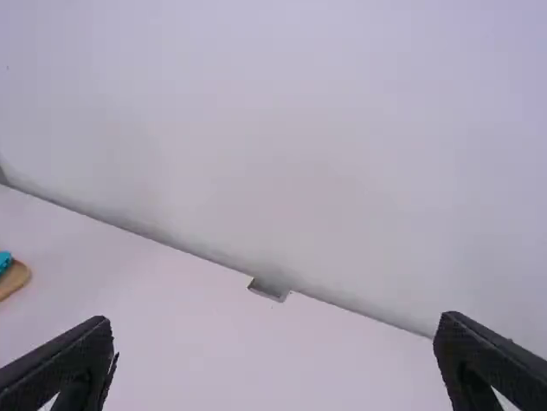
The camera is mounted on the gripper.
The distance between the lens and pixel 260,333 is 49 centimetres.
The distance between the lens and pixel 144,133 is 57 centimetres.
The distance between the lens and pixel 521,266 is 40 centimetres.
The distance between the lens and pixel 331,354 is 46 centimetres.
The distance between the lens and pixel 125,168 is 63 centimetres.
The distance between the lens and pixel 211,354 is 46 centimetres.
